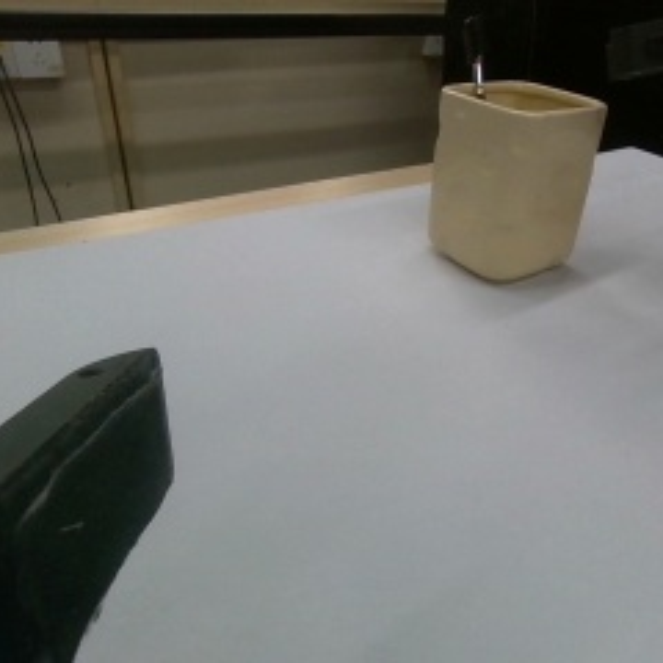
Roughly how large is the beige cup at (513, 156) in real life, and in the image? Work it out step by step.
Physical size ~ 13.6 cm
Edges: (489, 280), (528, 85)
Size in the image = sqrt((528 - 489)**2 + (280 - 85)**2) = 199 px
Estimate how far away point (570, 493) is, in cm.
24.0
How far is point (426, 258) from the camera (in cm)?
41.4
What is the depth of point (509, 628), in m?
0.190
